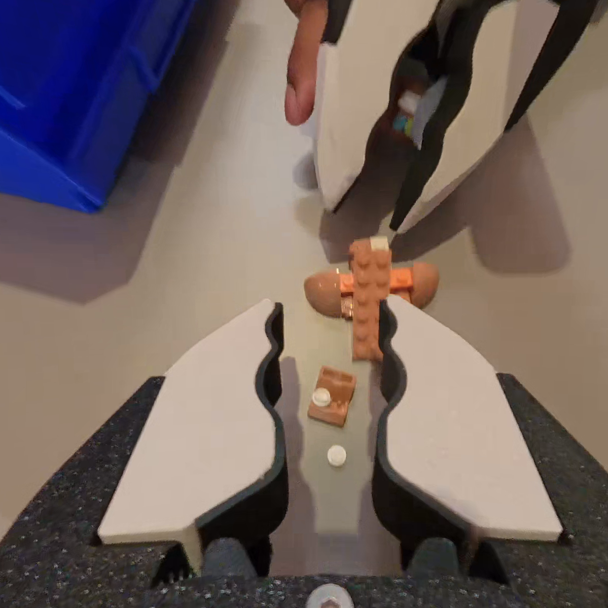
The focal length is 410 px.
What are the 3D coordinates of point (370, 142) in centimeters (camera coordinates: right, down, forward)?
(3.7, -8.3, 21.9)

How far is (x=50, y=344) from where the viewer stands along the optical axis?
190 mm

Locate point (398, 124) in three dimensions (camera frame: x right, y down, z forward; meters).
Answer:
(0.051, -0.092, 0.218)

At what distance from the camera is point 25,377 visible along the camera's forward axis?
0.610 feet

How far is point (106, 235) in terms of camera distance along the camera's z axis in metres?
0.208

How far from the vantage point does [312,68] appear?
0.164m

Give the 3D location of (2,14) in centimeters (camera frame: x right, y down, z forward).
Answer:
(-8.0, -7.7, 12.3)

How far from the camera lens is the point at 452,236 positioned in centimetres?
20.2

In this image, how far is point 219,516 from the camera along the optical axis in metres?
0.064

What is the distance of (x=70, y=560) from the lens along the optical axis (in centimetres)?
5.9

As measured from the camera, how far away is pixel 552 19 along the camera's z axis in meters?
0.145

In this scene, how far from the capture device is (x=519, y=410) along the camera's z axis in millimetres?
79

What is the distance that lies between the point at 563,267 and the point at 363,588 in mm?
198
